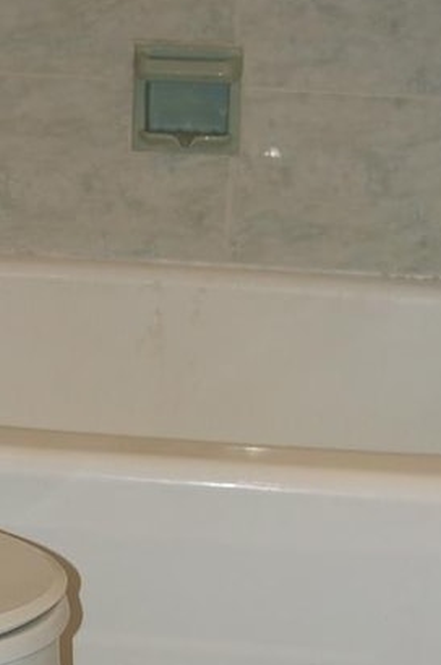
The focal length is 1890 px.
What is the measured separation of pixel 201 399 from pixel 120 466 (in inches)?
26.9

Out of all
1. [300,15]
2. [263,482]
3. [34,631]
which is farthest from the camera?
[300,15]

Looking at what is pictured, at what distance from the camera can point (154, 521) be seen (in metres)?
2.04

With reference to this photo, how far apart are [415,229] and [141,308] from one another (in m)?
0.40

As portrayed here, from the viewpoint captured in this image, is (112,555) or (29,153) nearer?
(112,555)

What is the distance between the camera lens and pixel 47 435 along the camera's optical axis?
2077 millimetres

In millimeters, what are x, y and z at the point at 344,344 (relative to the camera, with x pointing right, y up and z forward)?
(173, -18, 2668)

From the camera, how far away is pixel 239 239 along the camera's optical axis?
2711mm

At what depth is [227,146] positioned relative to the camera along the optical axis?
2.66 m

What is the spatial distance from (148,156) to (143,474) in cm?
77

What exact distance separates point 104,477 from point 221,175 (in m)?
0.77

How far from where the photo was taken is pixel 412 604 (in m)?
2.06

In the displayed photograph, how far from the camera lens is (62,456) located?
2024 mm

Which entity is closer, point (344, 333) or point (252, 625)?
point (252, 625)

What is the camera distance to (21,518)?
6.68 feet

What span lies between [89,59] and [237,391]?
1.67ft

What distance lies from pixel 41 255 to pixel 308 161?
1.32 feet

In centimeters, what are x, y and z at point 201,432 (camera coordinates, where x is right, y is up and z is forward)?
(-3, -14, 271)

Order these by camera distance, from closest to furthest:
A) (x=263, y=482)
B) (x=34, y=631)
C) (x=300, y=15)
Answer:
(x=34, y=631)
(x=263, y=482)
(x=300, y=15)

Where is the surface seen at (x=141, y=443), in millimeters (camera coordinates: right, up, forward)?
(-86, -122, 2075)

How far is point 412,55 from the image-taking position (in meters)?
2.62

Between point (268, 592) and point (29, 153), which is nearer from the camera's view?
point (268, 592)

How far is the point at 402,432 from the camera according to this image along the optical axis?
2688mm
